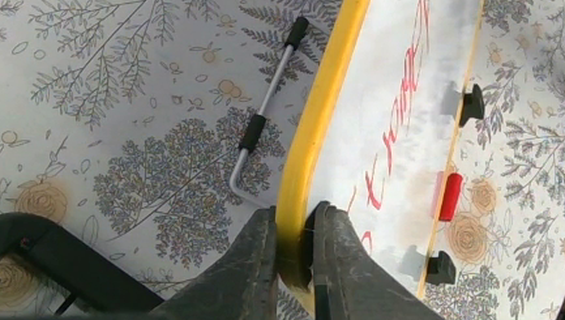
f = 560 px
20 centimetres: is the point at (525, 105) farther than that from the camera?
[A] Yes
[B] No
A
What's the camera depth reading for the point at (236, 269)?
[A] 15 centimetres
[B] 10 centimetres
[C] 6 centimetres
B
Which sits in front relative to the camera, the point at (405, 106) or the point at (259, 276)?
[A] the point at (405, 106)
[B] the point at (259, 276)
B
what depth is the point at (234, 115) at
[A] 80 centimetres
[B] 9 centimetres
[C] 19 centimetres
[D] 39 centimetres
D
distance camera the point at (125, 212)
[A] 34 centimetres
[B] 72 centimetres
A
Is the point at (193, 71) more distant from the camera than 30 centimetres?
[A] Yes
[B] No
A
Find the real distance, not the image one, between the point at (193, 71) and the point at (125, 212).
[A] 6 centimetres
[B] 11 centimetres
B
